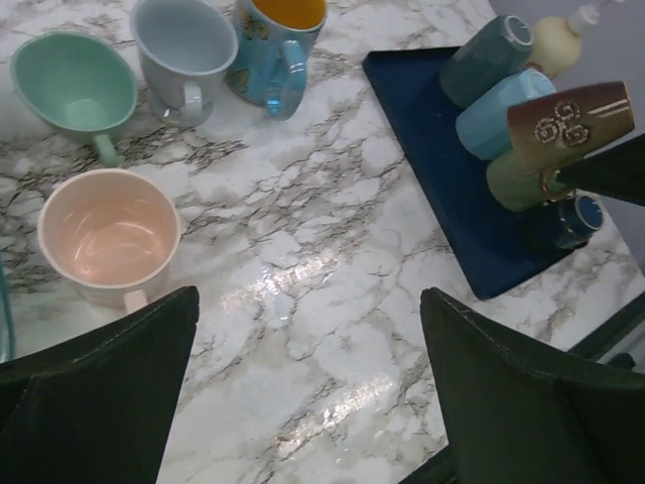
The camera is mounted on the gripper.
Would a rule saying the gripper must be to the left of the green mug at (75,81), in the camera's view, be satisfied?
no
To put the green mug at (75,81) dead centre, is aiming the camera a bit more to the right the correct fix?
no
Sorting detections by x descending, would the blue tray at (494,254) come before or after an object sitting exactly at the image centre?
before
